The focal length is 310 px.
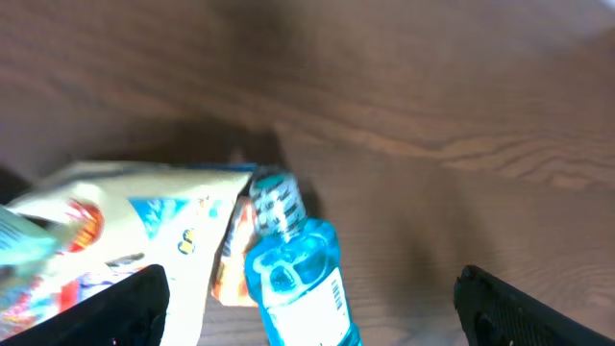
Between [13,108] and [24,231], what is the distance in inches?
3.17

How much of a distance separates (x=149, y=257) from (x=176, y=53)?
0.15 metres

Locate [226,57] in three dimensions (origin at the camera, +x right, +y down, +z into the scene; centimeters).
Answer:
(-6.6, -9.2, 24.6)

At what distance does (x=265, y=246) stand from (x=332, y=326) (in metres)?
0.08

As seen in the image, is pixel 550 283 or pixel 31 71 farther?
pixel 550 283

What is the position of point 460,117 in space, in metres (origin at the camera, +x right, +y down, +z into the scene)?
(0.176, -0.065, 0.362)

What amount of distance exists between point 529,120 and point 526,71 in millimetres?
68

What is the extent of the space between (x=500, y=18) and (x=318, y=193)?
1.155 ft

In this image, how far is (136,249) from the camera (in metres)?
0.16

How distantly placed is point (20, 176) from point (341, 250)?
236 millimetres

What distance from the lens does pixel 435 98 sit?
13.58 inches

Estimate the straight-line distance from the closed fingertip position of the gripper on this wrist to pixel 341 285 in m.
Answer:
0.15

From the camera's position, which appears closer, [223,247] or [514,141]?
[223,247]

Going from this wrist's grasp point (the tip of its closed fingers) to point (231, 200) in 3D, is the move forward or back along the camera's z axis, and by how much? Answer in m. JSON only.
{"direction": "forward", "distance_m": 0.098}

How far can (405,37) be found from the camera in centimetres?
33.0

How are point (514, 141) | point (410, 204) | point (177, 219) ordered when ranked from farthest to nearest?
point (514, 141) > point (410, 204) > point (177, 219)

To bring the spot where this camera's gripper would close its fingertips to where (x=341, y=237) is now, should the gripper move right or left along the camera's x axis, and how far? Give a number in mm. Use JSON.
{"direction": "right", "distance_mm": 30}

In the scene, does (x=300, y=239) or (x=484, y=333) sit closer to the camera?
(x=484, y=333)

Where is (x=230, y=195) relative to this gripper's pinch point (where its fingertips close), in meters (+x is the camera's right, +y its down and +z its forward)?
(-0.048, -0.020, 0.097)

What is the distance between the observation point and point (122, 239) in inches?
6.10

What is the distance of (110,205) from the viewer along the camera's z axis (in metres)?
0.16

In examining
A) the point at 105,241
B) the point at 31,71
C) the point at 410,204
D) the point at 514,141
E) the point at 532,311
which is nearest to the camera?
the point at 532,311

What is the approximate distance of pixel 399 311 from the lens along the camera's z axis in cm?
31.0

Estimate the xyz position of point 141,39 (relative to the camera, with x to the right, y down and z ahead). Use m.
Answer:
(-0.119, -0.095, 0.220)

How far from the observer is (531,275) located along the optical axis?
0.41 meters

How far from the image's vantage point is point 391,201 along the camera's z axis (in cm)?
31.1

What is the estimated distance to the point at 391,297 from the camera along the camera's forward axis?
1.005 feet
